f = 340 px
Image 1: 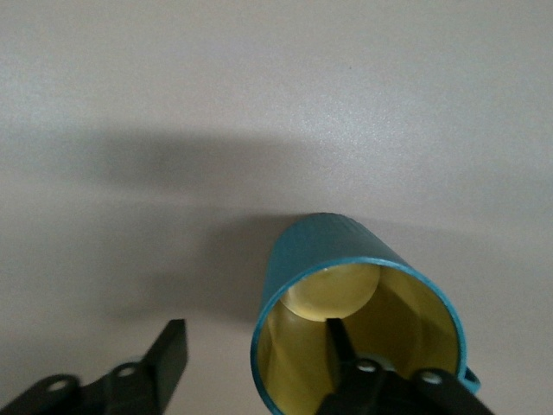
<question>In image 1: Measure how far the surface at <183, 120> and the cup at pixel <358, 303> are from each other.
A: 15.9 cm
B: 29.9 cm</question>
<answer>A: 15.9 cm</answer>
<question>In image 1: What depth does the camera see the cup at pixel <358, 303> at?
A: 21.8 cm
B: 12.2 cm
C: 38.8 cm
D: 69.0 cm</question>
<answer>A: 21.8 cm</answer>
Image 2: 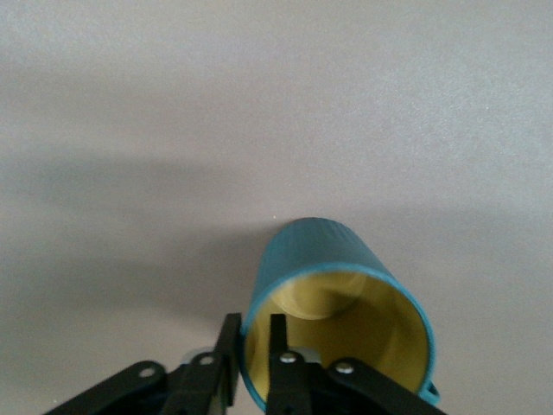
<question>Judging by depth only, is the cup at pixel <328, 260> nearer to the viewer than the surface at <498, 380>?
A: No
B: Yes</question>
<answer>B: Yes</answer>
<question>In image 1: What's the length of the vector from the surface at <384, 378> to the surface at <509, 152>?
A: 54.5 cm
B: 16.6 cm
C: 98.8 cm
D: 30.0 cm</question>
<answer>B: 16.6 cm</answer>
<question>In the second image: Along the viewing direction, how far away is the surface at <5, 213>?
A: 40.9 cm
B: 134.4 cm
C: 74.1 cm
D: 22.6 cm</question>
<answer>D: 22.6 cm</answer>
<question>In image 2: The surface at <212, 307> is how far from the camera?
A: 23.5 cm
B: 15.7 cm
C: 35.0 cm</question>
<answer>A: 23.5 cm</answer>
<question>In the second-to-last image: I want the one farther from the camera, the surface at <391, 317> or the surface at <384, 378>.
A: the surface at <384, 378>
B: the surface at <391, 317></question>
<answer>B: the surface at <391, 317></answer>
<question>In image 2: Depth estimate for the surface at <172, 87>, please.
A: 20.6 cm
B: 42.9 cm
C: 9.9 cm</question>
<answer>A: 20.6 cm</answer>
